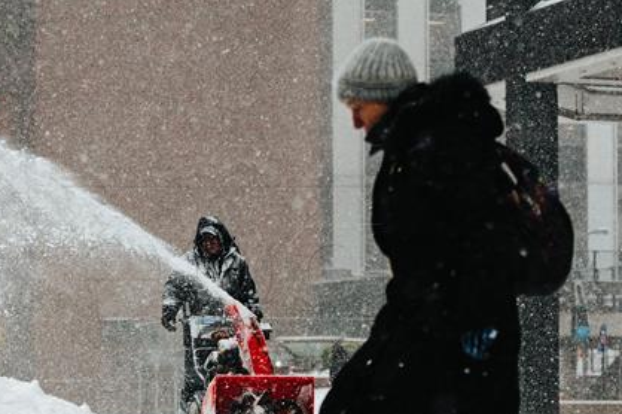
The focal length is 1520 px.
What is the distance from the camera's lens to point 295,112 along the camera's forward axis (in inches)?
1671

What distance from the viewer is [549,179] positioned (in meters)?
20.8

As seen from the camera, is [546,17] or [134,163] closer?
[546,17]

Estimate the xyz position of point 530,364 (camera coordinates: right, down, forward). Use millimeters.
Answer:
(3009, 2158, 21040)

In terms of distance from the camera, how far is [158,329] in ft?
126

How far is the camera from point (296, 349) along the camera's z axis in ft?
98.9

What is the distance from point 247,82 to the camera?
42.3 metres

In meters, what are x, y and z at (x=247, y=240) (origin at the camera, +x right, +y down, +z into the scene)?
(-1.71, 0.90, 41.09)

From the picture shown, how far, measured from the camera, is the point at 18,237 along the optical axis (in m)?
41.6

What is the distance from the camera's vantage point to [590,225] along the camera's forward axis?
47.3 m

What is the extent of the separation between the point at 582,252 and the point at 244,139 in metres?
11.4

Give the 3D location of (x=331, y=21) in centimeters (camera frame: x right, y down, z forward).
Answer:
(56, -524, 4330)

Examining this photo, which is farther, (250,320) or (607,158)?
(607,158)

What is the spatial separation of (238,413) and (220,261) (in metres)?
1.86

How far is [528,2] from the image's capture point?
69.4 ft

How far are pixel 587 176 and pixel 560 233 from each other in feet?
145

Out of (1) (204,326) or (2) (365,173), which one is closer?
(1) (204,326)

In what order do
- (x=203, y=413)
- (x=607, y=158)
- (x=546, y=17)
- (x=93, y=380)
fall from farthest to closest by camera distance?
(x=607, y=158) > (x=93, y=380) > (x=546, y=17) > (x=203, y=413)

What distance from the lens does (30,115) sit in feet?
133

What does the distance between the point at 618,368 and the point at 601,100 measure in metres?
12.4

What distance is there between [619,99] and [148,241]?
10.5 meters

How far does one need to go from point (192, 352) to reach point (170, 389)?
73.5ft

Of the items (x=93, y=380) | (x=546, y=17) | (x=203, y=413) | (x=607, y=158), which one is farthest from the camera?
(x=607, y=158)
